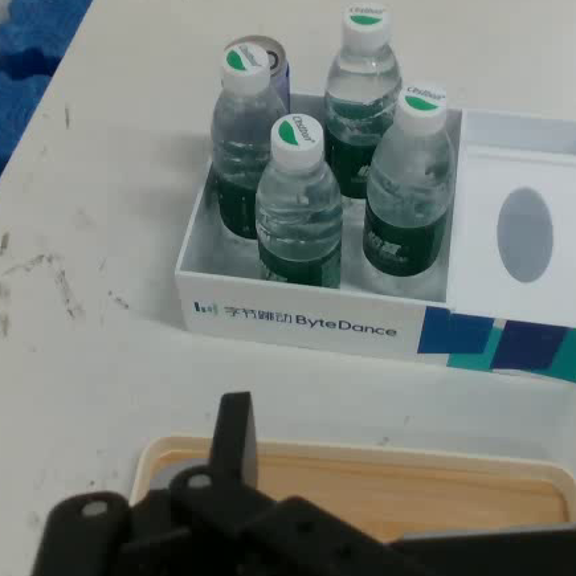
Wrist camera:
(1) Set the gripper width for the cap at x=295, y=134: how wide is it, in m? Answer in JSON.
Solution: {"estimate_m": 0.031}
